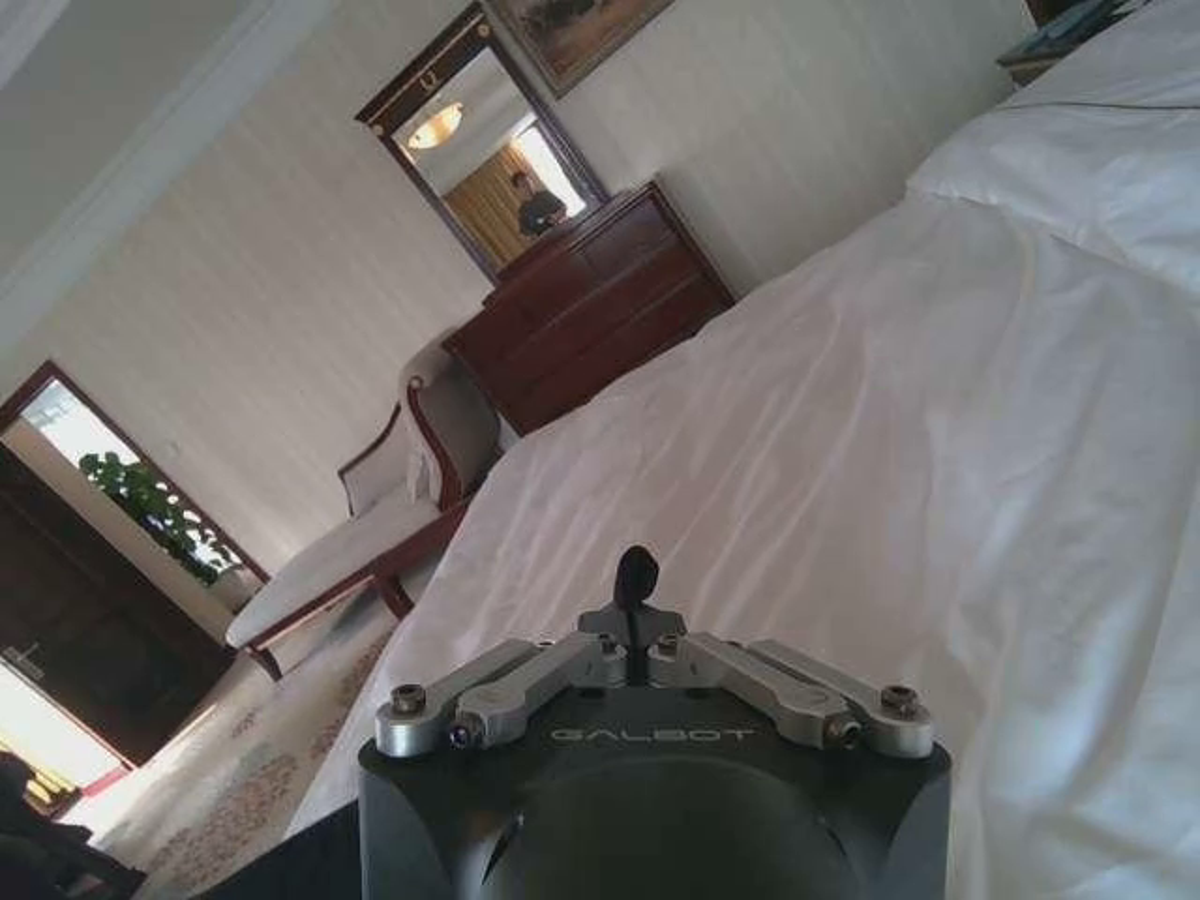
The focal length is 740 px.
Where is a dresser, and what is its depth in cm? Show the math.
Location: (614, 289)
Endpoints: (477, 381), (691, 238)
Size in pixels = sqrt((691 - 477)^2 + (381 - 238)^2) = 257 px
Physical size ≈ 113.3 cm
Distance = focal length * physical size / size in pixels = 740 * 113.3 / 257 = 326.2 cm
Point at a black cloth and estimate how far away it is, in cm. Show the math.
Location: (544, 207)
Endpoints: (521, 232), (555, 198)
Size in pixels = sqrt((555 - 521)^2 + (232 - 198)^2) = 48 px
Physical size ≈ 22.8 cm
Distance = focal length * physical size / size in pixels = 740 * 22.8 / 48 = 351.5 cm
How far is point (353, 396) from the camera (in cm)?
398.0
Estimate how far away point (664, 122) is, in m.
3.26
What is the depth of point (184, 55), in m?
3.13
